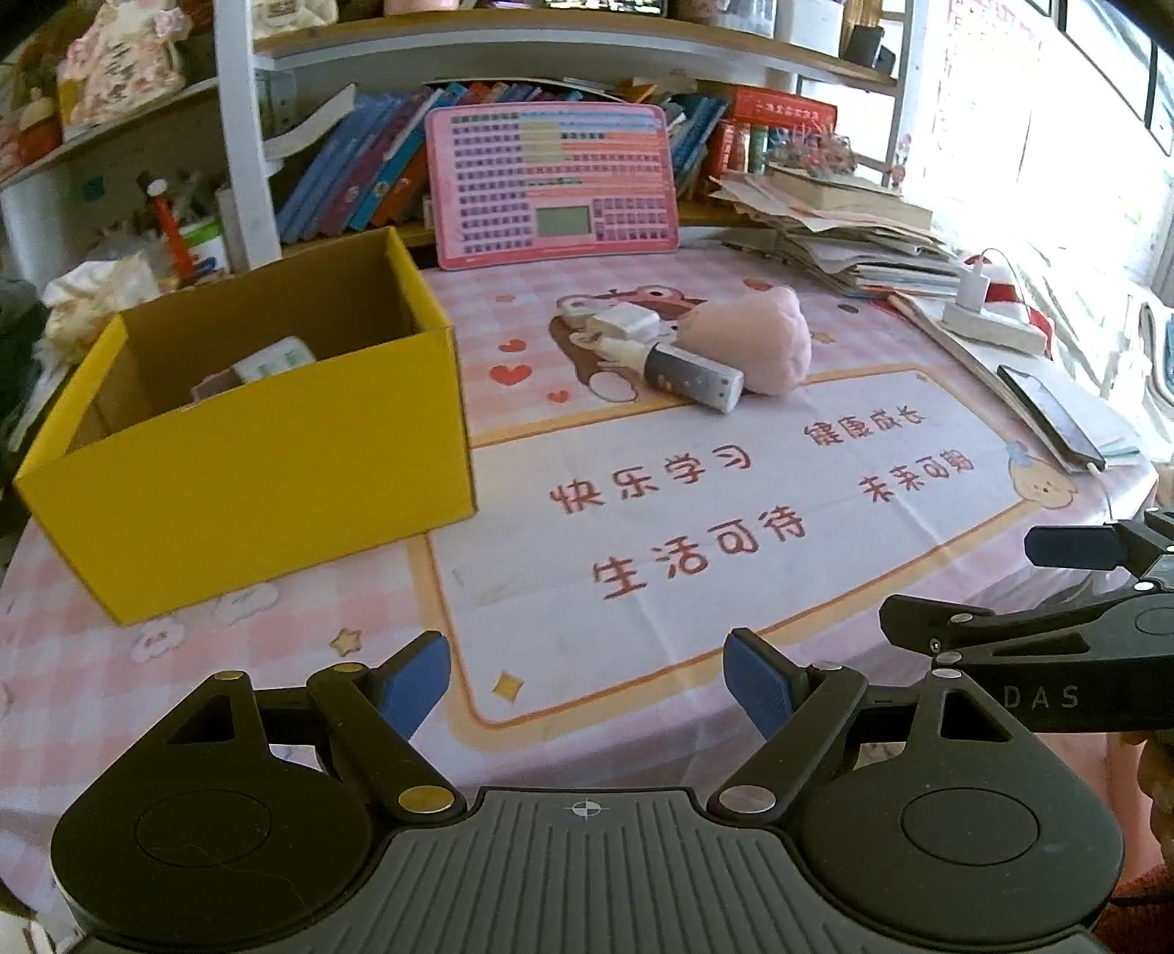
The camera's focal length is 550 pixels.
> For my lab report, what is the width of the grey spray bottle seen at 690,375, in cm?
Something like 3 centimetres.
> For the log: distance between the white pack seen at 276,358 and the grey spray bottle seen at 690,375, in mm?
It comes to 281 millimetres.
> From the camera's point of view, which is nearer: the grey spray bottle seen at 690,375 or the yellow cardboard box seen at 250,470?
I'd say the yellow cardboard box.
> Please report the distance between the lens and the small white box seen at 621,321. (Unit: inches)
It's roughly 17 inches from the lens.
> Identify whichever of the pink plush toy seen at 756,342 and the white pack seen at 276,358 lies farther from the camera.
The pink plush toy is more distant.
